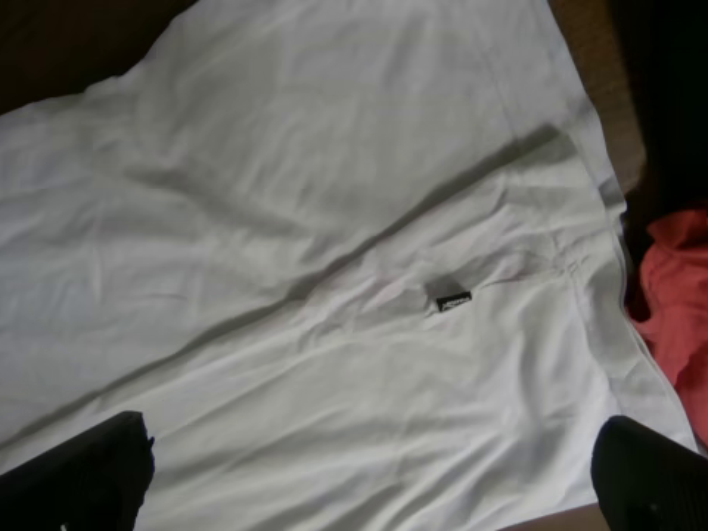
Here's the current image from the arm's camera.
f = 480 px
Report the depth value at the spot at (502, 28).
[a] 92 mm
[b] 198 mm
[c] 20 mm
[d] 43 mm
b

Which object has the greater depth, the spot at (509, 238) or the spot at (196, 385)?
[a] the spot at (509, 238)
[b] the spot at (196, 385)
b

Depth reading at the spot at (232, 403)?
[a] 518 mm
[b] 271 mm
b

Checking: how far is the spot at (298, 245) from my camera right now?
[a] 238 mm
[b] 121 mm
a

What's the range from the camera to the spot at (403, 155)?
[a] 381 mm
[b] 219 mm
b

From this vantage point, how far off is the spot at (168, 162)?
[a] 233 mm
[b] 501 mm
a

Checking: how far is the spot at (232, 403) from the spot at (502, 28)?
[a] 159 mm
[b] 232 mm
b

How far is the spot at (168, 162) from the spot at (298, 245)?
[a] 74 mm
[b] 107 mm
a

